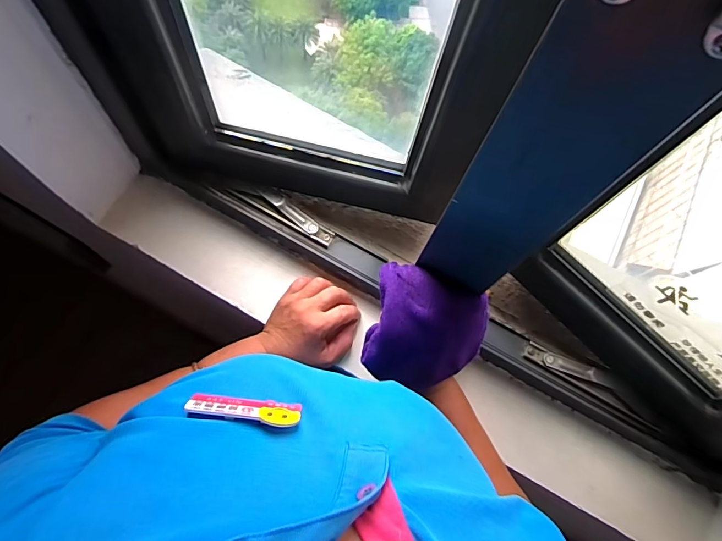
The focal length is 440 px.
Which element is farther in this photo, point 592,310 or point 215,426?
point 592,310

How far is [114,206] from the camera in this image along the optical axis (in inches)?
23.24

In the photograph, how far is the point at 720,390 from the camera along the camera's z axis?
46.0 cm

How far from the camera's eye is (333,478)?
258mm

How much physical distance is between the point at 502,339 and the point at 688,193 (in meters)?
1.418

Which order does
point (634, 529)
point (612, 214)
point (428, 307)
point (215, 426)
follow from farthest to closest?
1. point (612, 214)
2. point (634, 529)
3. point (428, 307)
4. point (215, 426)

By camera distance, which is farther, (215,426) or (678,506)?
(678,506)

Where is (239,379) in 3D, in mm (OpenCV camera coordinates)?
(-90, 80, 322)

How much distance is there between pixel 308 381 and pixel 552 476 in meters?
0.366

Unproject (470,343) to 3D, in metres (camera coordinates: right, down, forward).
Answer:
(0.114, 0.076, 0.454)

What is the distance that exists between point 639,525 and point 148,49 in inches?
28.92

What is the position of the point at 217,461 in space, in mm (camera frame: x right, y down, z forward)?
(-83, 111, 255)

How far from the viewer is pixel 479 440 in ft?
1.596

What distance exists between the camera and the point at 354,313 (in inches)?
20.77

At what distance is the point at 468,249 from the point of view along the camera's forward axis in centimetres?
40.7

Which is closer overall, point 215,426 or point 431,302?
point 215,426

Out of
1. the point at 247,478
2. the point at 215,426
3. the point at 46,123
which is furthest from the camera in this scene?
the point at 46,123

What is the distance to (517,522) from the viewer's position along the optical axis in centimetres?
29.3

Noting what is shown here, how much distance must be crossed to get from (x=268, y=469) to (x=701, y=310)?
130.2 centimetres

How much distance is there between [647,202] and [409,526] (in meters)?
1.843

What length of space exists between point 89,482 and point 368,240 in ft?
1.392

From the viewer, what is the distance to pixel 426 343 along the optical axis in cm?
41.8

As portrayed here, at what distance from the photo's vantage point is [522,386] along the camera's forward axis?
55.7cm
